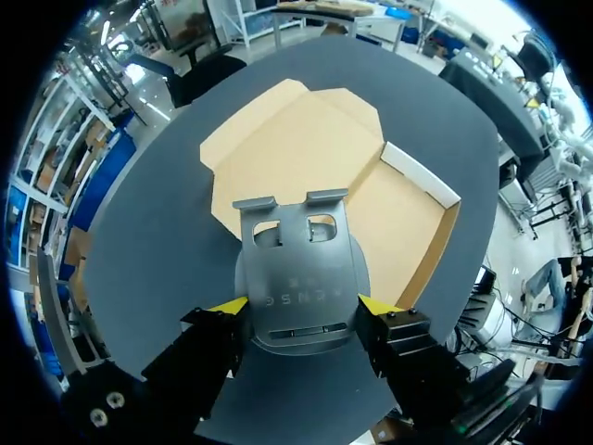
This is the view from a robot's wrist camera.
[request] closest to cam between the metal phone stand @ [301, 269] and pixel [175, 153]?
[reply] The metal phone stand @ [301, 269].
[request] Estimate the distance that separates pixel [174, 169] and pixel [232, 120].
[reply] 7.0 inches.
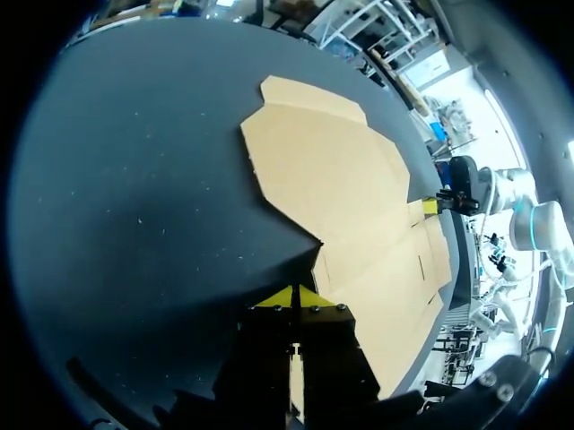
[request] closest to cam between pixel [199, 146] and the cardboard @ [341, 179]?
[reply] Pixel [199, 146].
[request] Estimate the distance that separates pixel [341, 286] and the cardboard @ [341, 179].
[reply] 4.0 inches.
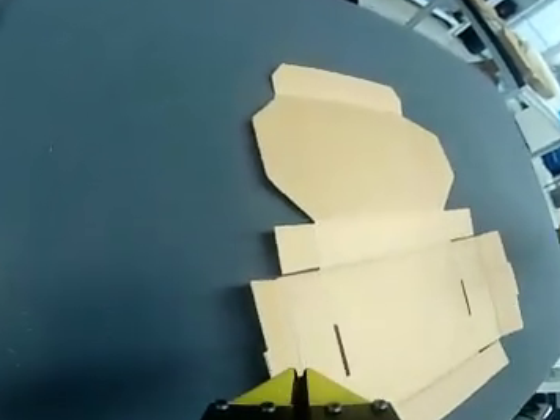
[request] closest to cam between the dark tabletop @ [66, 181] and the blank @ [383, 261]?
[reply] The dark tabletop.
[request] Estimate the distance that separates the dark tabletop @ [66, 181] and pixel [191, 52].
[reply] 7.1 inches.
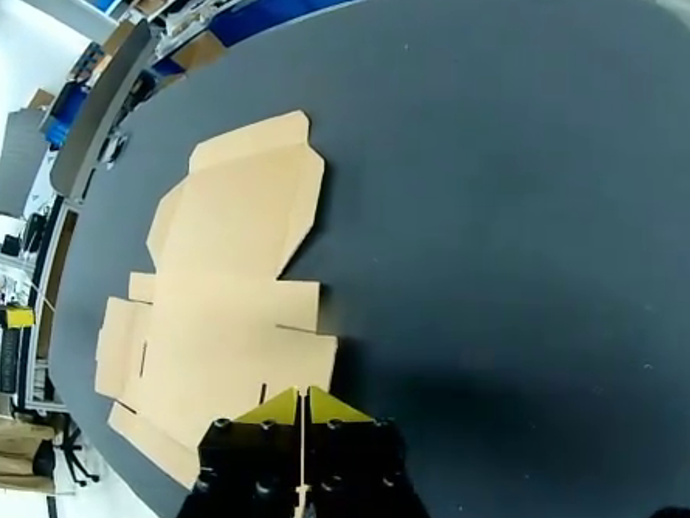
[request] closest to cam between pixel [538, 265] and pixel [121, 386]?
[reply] Pixel [538, 265].
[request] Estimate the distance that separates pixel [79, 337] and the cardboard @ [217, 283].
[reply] 15.5 inches.
